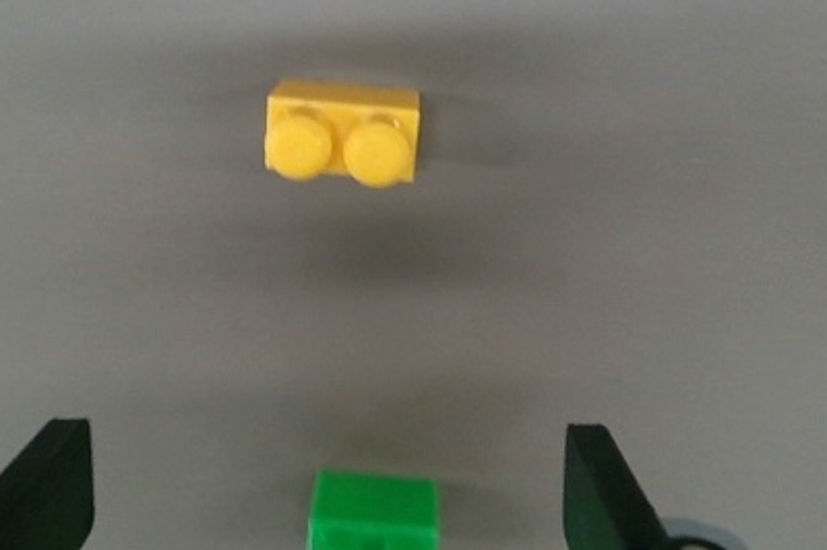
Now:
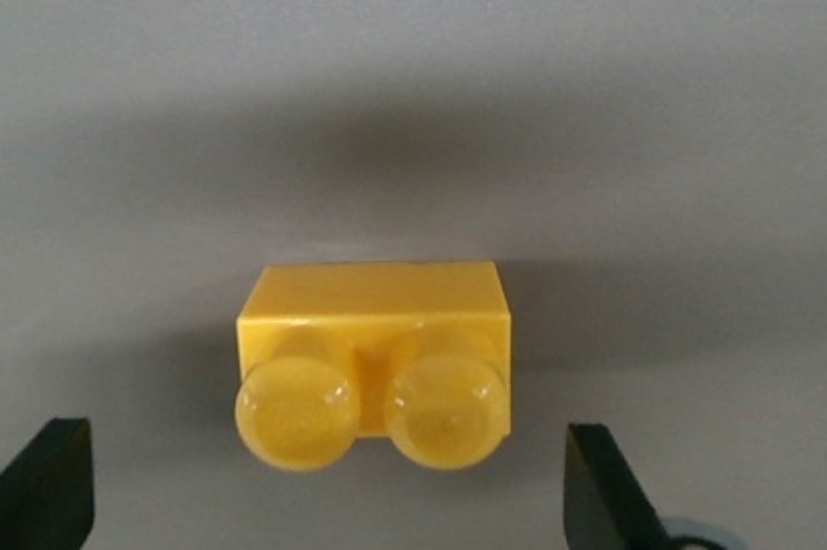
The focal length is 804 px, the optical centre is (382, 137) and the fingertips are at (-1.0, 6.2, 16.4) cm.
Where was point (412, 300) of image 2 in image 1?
[367, 100]
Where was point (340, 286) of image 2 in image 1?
[326, 89]
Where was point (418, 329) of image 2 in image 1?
[368, 115]
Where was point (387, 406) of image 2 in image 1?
[346, 150]
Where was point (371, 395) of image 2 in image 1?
[337, 147]
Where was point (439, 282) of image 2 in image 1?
[384, 94]
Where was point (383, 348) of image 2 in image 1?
[348, 123]
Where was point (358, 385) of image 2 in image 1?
[331, 141]
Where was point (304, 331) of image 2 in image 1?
[304, 108]
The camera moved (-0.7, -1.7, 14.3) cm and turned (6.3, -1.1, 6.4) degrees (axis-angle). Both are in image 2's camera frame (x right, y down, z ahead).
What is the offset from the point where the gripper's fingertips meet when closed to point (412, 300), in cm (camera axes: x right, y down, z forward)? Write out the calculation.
In image 1: (367, 100)
Lens distortion: small
Without the rotation = (367, 100) rotated by (-6.3, 1.1, -6.4) degrees = (383, 189)
Shift in y = 189 - 300 = -111 px
Pixels from centre = 189 - 137 = 52 px
Depth = (focal length * move down - pixels from centre * move ahead) / shift = (804 * (-1.7) - 52 * 14.3) / (-111) = (-1366.8 - 743.6) / (-111) = -2110.4 / (-111) = 19.0 cm
Right of the camera = (x - centre x) * depth / focal length = (412 - 382) * 19.0 / 804 = 0.7 cm
Down from the camera = (y - centre y) * depth / focal length = (300 - 137) * 19.0 / 804 = 3.9 cm
From the fingertips = (right, down, depth) - fingertips = (0.7, 3.9, 19.0) - (-1.0, 6.2, 16.4) = (1.7, -2.3, 2.6) cm
Would closing now pinch that exact spot? no
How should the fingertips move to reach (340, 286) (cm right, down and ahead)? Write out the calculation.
In image 1: (326, 89)
Lens distortion: small
Without the rotation = (326, 89) rotated by (-6.3, 1.1, -6.4) degrees = (341, 183)
Shift in y = 183 - 286 = -103 px
Pixels from centre = 183 - 137 = 46 px
Depth = (focal length * move down - pixels from centre * move ahead) / shift = (804 * (-1.7) - 46 * 14.3) / (-103) = (-1366.8 - 657.8) / (-103) = -2024.6 / (-103) = 19.7 cm
Right of the camera = (x - centre x) * depth / focal length = (340 - 382) * 19.7 / 804 = -1.0 cm
Down from the camera = (y - centre y) * depth / focal length = (286 - 137) * 19.7 / 804 = 3.7 cm
From the fingertips = (right, down, depth) - fingertips = (-1.0, 3.7, 19.7) - (-1.0, 6.2, 16.4) = (0.0, -2.5, 3.3) cm
Would closing now pinch that exact spot? no
